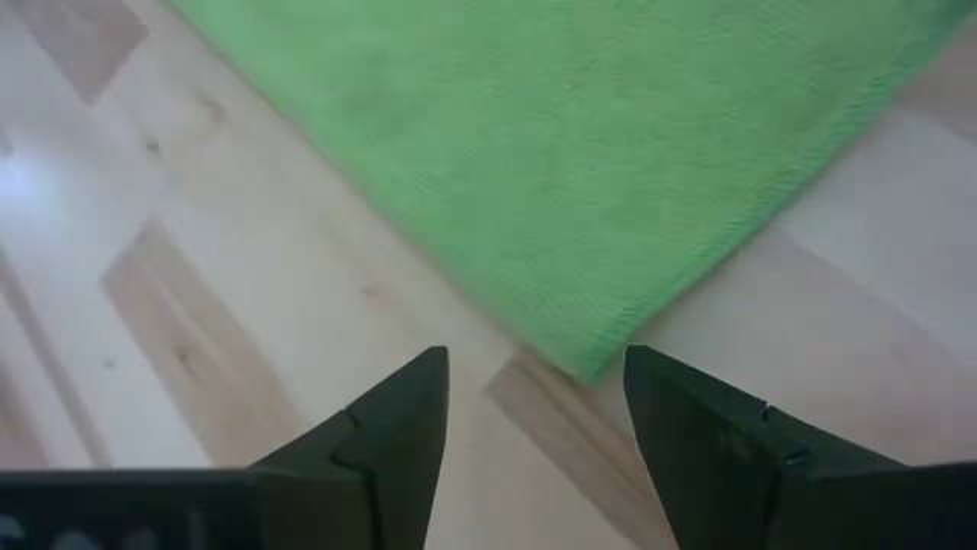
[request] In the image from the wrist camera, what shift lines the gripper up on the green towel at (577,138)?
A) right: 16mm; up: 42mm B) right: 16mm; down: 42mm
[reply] A
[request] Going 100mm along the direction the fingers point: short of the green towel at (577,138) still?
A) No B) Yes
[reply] A
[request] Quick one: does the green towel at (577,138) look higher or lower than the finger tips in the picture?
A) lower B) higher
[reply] B
